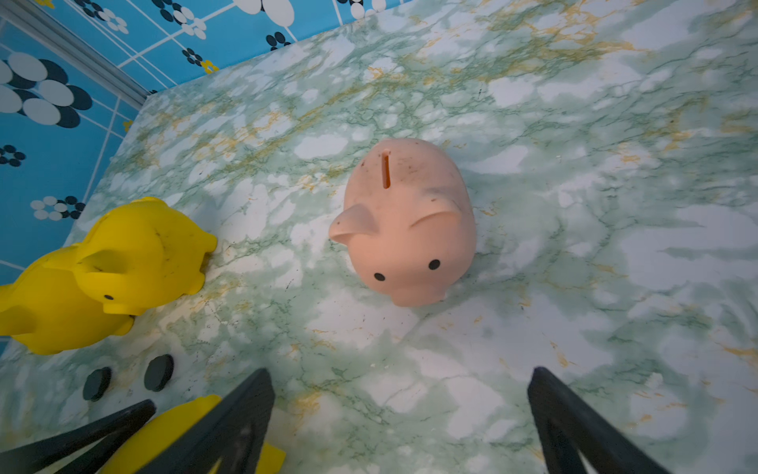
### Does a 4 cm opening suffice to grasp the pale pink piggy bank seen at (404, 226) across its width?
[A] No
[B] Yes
A

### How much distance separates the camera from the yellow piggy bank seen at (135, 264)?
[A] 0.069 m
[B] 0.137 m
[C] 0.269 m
C

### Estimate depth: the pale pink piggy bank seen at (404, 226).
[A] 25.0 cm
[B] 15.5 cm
B

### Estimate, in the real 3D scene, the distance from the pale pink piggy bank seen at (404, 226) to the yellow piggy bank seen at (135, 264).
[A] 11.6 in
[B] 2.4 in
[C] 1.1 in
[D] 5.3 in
A

